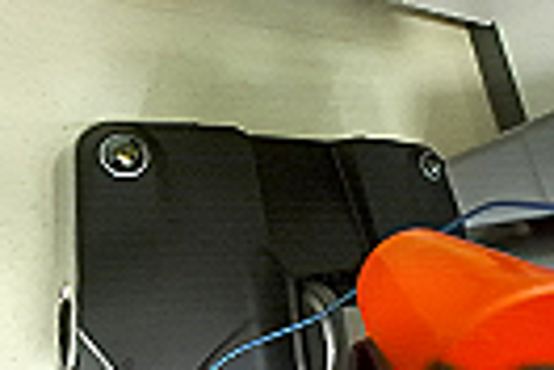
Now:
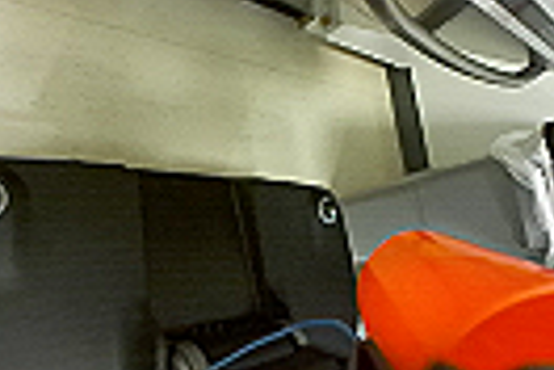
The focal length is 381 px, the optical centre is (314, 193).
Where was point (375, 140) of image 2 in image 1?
[463, 104]
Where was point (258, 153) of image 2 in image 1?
[346, 124]
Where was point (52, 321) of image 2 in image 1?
[195, 261]
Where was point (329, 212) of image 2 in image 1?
[432, 167]
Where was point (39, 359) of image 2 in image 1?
[189, 294]
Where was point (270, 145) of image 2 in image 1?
[357, 115]
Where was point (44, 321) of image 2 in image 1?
[189, 261]
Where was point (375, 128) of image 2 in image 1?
[462, 91]
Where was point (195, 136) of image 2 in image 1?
[286, 111]
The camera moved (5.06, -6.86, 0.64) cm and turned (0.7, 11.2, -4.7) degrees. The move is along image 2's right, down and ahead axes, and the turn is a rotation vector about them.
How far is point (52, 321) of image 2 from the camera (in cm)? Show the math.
Same point in image 1: (195, 261)
Lens distortion: small
Without the rotation = (195, 261) rotated by (-0.7, -11.2, 4.7) degrees = (100, 258)
Parallax in y = 258 − 321 = -63 px
Pixels from centre = 258 − 193 = 65 px
Depth = (focal length × move down − pixels from centre × move ahead) / parallax = (381 × (-6.86) − 65 × 0.64) / (-63) = (-2613.66 − 41.6) / (-63) = -2655.26 / (-63) = 42.1 cm
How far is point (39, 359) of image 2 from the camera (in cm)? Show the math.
Same point in image 1: (189, 294)
Lens distortion: small
Without the rotation = (189, 294) rotated by (-0.7, -11.2, 4.7) degrees = (90, 294)
Parallax in y = 294 − 359 = -65 px
Pixels from centre = 294 − 193 = 101 px
Depth = (focal length × move down − pixels from centre × move ahead) / parallax = (381 × (-6.86) − 101 × 0.64) / (-65) = (-2613.66 − 64.64) / (-65) = -2678.3 / (-65) = 41.2 cm
